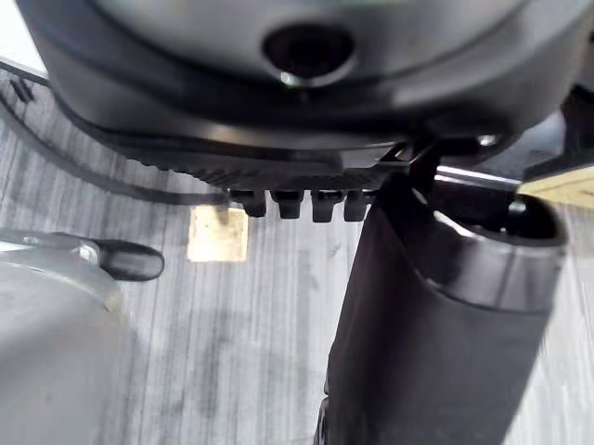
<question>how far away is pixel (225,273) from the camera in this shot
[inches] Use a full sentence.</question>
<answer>Looking through the camera, pixel (225,273) is about 23.8 in away.</answer>
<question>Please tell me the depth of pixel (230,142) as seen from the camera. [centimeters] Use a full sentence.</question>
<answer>Pixel (230,142) is at a depth of 5.8 cm.</answer>
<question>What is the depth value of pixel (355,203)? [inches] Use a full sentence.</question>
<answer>The camera is separated from pixel (355,203) by 5.1 in.</answer>
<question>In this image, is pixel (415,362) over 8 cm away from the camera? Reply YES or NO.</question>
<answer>NO.</answer>
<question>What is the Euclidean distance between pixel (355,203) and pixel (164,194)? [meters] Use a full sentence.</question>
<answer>Pixel (355,203) and pixel (164,194) are 0.556 m apart.</answer>
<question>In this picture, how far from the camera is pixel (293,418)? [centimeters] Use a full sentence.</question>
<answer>The estimated depth of pixel (293,418) from the camera is 63.0 cm.</answer>
